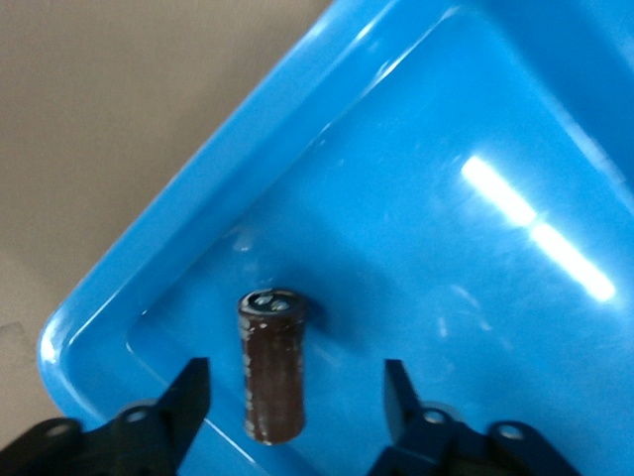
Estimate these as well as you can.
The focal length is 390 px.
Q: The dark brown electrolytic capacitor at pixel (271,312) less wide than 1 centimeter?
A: no
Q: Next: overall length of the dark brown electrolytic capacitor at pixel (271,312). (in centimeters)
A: 6.3
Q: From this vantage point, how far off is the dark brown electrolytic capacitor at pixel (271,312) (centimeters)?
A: 14.8
